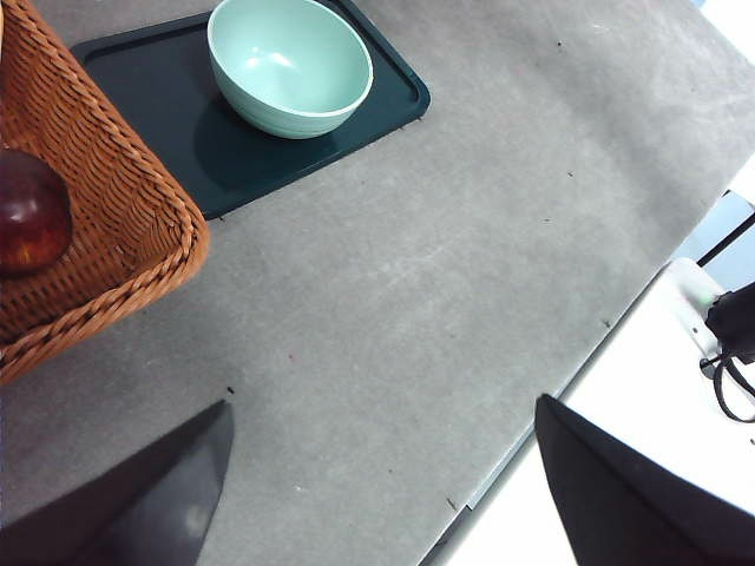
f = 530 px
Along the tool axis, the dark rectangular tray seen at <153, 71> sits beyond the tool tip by thirty-three centimetres.
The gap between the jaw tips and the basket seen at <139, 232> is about twenty-five centimetres.
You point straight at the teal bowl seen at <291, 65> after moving eight centimetres to the left and eight centimetres up.
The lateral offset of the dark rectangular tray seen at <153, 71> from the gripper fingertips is eighteen centimetres to the left.
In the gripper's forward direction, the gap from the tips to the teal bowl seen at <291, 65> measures thirty-eight centimetres.
